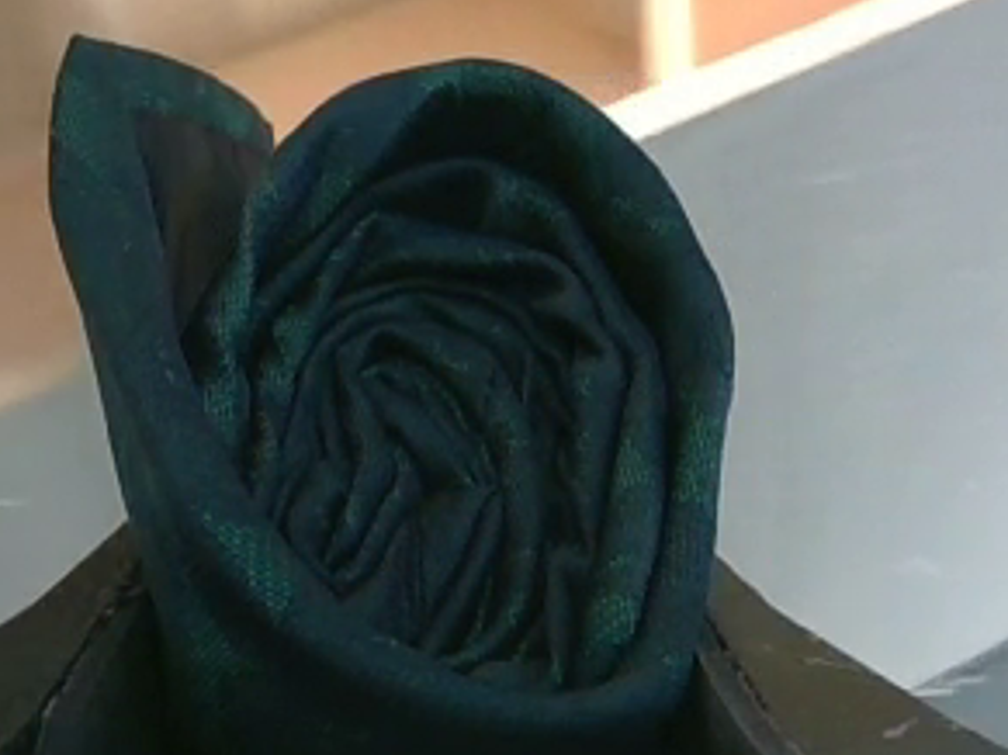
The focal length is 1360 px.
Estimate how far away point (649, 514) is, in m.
0.113
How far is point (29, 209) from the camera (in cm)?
20.3
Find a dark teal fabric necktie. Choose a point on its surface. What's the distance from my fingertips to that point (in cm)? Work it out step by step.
Where the fingertips would meet: at (411, 533), depth ≈ 14.9 cm
Dark teal fabric necktie: at (410, 354), depth ≈ 12.3 cm
Forward = object depth - fingertip depth = 12.3 - 14.9 = -2.6 cm
Right of the fingertips ≈ 0.0 cm
Down from the fingertips ≈ -1.9 cm
Distance = √(forward² + right² + down²) = √((-2.6)² + 0.0² + (-1.9)²) = 3.2 cm
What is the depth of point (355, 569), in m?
0.110
